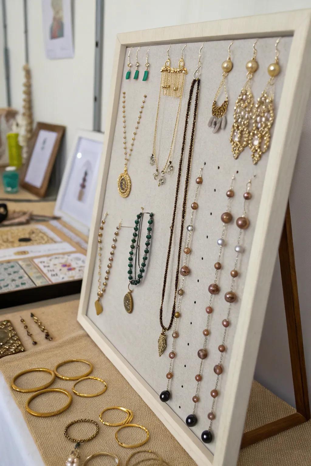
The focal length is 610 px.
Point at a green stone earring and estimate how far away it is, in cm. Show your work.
Position in the image: (147, 67)
Edge pixels: (145, 80), (149, 47)
Size in the image = √((149 - 145)² + (80 - 47)²) = 33 px
Real size ≈ 4.6 cm
Depth = focal length · real size / size in the image = 610 · 4.6 / 33 = 85.0 cm
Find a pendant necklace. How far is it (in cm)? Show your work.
Position in the image: (183, 212)
Edge pixels: (160, 354), (199, 51)
Size in the image = √((199 - 160)² + (354 - 51)²) = 305 px
Real size ≈ 38.7 cm
Depth = focal length · real size / size in the image = 610 · 38.7 / 305 = 77.4 cm
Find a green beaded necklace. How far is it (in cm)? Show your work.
Position in the image: (134, 266)
Edge pixels: (128, 312), (142, 208)
Size in the image = √((142 - 128)² + (312 - 208)²) = 105 px
Real size ≈ 14.4 cm
Depth = focal length · real size / size in the image = 610 · 14.4 / 105 = 83.7 cm
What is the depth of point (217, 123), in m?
0.705
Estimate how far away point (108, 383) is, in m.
0.832
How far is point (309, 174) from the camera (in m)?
0.807
